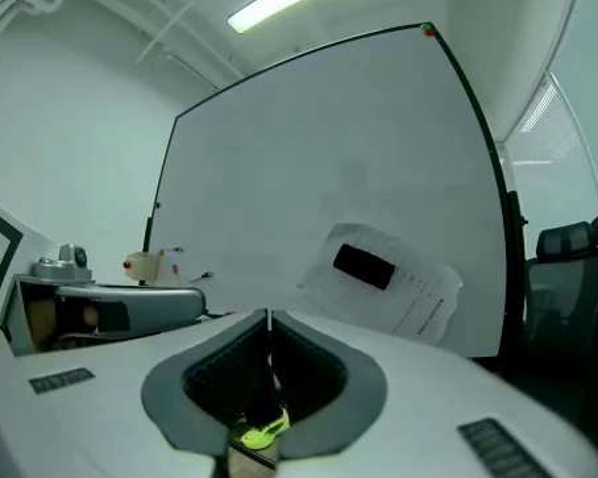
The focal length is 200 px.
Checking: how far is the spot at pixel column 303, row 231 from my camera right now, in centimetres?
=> about 49.3 centimetres
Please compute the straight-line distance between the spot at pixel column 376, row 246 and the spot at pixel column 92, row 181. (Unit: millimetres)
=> about 2161 millimetres
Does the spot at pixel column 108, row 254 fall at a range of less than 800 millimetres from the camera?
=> no
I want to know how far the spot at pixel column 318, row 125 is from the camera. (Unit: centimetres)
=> about 51.2 centimetres
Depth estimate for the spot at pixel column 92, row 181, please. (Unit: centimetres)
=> about 115.9 centimetres
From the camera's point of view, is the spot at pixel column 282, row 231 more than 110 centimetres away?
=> no
